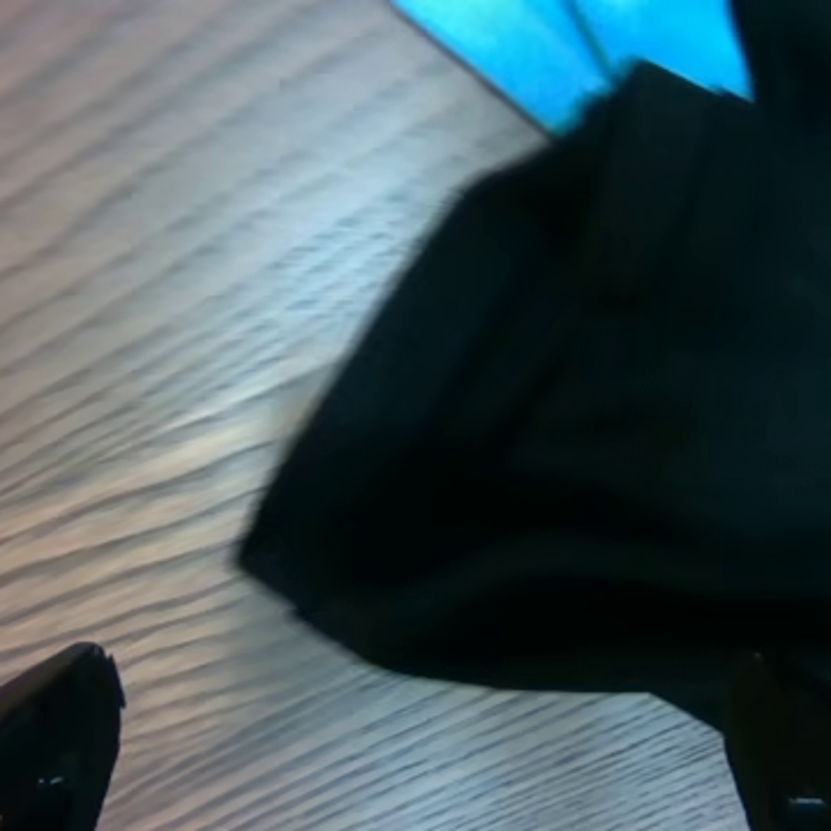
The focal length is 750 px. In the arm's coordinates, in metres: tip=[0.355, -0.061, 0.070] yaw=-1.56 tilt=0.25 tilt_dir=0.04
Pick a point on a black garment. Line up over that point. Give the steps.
Black garment: pixel (742, 412)
Where the gripper would land: (424, 508)
Gap right in the image ~ 0.069 m
Gap up in the image ~ 0.022 m
Image right, in the arm's axes = (cos(yaw), sin(yaw)) = (cos(-1.56), sin(-1.56)) = (0.011, -1.000)
Image up, in the arm's axes = (-sin(yaw), cos(yaw)) = (1.000, 0.011)
Move = gap right * image right + gap up * image up = 0.069 * (0.011, -1.000) + 0.022 * (1.000, 0.011) = (0.023, -0.069) m
Target = tip + move = (0.355, -0.061) + (0.023, -0.069) = (0.378, -0.130) m
Distance to move = sqrt(0.023**2 + (-0.069)**2) = 0.073 m
Already lined up (within 0.02 m)? 0.073 >= 0.02, so no
